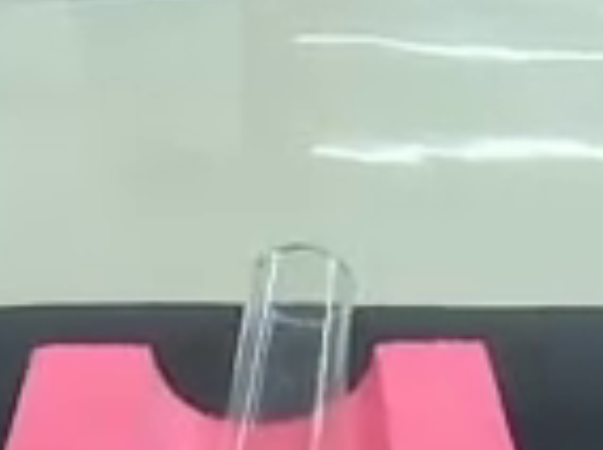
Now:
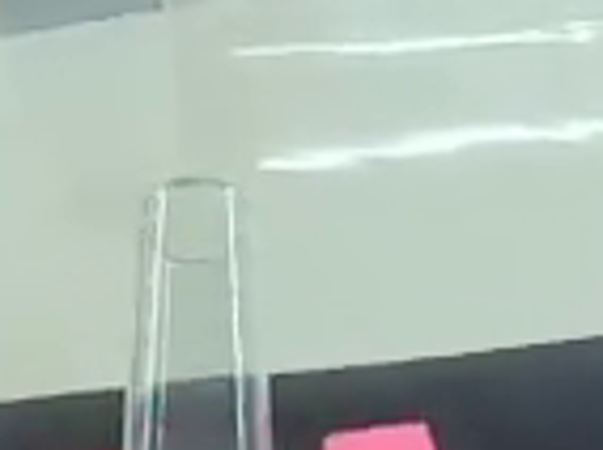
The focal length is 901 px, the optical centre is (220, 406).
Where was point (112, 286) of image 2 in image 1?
[154, 254]
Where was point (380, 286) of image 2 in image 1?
[422, 282]
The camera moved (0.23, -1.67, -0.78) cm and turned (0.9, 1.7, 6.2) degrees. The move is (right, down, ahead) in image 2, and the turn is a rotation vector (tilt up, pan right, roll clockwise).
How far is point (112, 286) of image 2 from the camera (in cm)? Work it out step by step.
Match in image 1: (154, 254)
Lens distortion: small
Corrected for the turn = (154, 254) rotated by (-0.9, -1.7, -6.2) degrees = (112, 278)
Shift in y = 278 − 286 = -8 px, too small to triangulate
Estimated depth ≈ 185.2 cm
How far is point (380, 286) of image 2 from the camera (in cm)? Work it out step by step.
Match in image 1: (422, 282)
Lens distortion: small
Corrected for the turn = (422, 282) rotated by (-0.9, -1.7, -6.2) degrees = (380, 278)
Shift in y = 278 − 286 = -8 px, too small to triangulate
Estimated depth ≈ 174.2 cm
